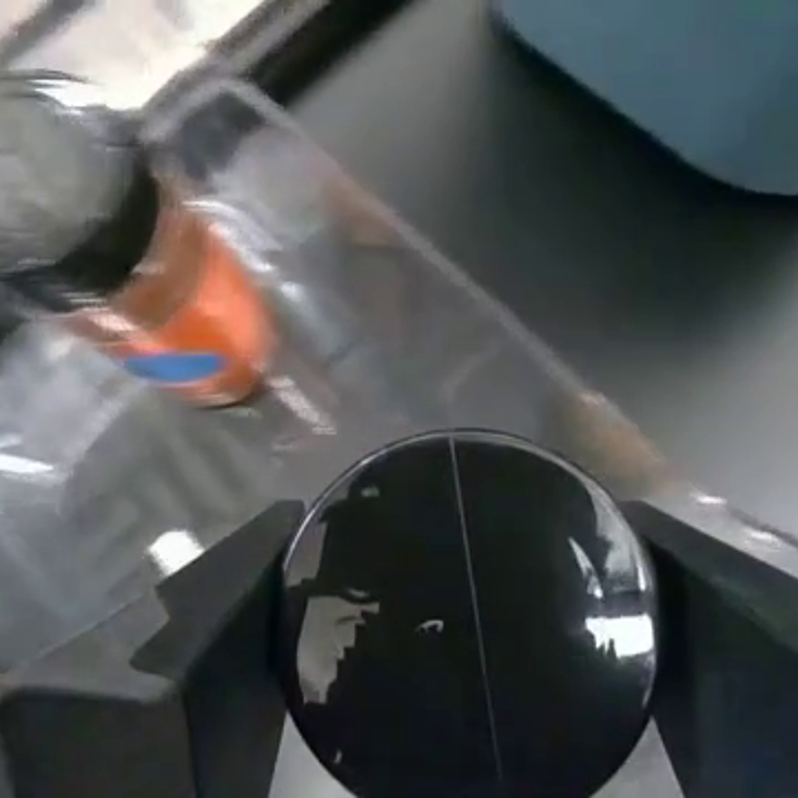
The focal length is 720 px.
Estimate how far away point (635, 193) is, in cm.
23.5
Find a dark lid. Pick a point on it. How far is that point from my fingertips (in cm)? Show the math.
Where the fingertips would meet: at (463, 531), depth: about 11.0 cm
Dark lid: at (466, 657), depth: about 8.5 cm
Forward = object depth - fingertip depth = 8.5 - 11.0 = -2.5 cm
Right of the fingertips: about -0.2 cm
Down from the fingertips: about 1.1 cm
Total distance = sqrt(forward^2 + right^2 + down^2) = sqrt((-2.5)^2 + (-0.2)^2 + 1.1^2) = 2.7 cm
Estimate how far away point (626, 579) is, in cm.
8.4
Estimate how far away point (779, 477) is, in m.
0.21
